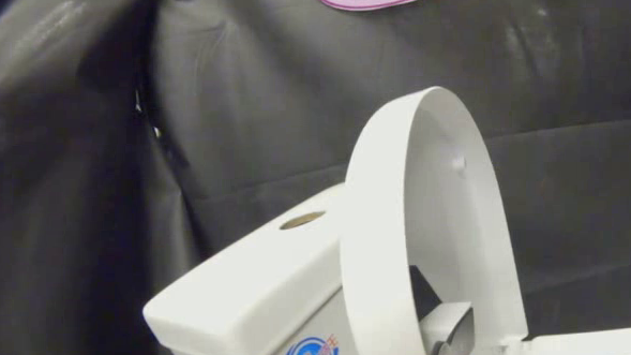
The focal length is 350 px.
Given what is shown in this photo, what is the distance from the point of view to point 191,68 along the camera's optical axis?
0.641 metres

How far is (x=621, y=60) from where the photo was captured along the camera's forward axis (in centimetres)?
46.2

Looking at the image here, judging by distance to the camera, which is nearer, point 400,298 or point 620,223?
point 400,298

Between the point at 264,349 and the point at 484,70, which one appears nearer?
the point at 264,349

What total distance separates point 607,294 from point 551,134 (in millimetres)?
452

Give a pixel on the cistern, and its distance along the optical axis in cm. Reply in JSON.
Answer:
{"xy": [258, 297], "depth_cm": 20.1}

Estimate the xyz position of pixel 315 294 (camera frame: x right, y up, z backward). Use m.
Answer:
(-0.004, -0.092, -0.235)

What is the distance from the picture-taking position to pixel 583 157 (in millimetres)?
517

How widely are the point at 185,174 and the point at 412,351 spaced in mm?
618

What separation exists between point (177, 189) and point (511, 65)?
2.087ft

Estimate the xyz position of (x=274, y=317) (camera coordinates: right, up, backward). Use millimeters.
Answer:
(-30, -95, -201)

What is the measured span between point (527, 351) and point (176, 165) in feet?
2.271

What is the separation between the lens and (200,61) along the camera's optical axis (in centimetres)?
63.8

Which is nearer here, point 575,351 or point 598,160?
point 575,351

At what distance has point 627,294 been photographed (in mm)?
518

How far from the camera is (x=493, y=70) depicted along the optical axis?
0.537m

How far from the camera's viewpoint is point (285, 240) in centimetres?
30.5

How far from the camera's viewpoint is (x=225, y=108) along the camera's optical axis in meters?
0.642
